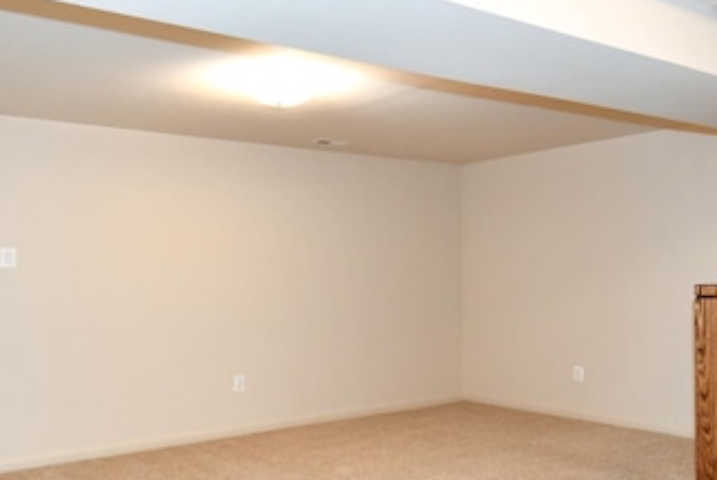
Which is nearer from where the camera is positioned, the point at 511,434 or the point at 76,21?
the point at 76,21

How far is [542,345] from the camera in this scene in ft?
22.1

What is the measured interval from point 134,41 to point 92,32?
189 mm

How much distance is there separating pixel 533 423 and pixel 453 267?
1707 millimetres

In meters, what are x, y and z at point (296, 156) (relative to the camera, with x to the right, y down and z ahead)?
(-0.50, -0.64, 6.37)

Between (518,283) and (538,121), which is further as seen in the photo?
(518,283)

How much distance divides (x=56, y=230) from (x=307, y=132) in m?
1.81

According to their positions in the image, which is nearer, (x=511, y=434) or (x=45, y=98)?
(x=45, y=98)

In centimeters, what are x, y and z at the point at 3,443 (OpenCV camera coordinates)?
(-222, 127, 477)

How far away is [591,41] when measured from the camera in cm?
281

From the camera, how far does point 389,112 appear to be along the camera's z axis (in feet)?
16.4

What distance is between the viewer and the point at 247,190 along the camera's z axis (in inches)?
238

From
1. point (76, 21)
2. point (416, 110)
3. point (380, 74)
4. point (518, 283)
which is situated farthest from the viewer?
point (518, 283)

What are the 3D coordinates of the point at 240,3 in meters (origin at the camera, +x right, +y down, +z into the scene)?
(-0.34, -0.67, 2.37)

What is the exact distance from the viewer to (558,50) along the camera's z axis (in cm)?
290

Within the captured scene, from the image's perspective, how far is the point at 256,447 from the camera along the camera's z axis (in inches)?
213

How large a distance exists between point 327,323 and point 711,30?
3830 millimetres

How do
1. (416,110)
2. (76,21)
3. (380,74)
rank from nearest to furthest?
(76,21) → (380,74) → (416,110)

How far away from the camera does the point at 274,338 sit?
20.2 ft

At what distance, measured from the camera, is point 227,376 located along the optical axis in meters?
5.85

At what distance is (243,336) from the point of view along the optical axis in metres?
5.96

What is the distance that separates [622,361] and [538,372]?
2.60 feet

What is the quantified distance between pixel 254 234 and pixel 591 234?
2.62 meters
